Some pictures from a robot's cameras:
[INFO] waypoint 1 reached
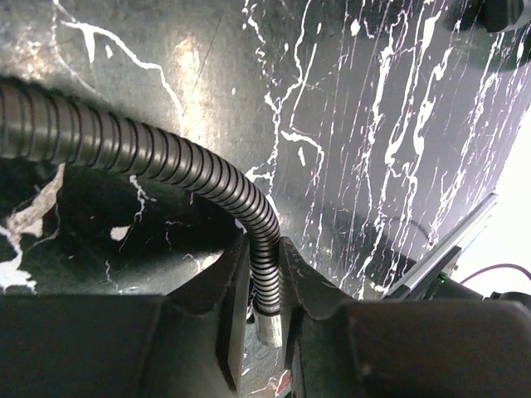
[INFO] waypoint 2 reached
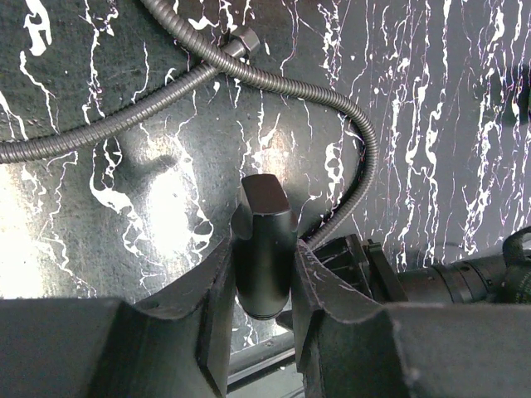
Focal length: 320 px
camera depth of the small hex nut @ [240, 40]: 0.25 m
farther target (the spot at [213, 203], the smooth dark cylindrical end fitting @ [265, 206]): the spot at [213, 203]
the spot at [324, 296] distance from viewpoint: 0.08 m
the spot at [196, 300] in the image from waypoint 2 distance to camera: 0.08 m
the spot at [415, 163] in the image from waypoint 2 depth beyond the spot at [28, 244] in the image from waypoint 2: 0.19 m
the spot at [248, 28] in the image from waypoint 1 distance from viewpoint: 0.11 m
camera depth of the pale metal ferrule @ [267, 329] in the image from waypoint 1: 0.17 m
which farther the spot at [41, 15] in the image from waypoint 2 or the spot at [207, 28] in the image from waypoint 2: the spot at [207, 28] in the image from waypoint 2
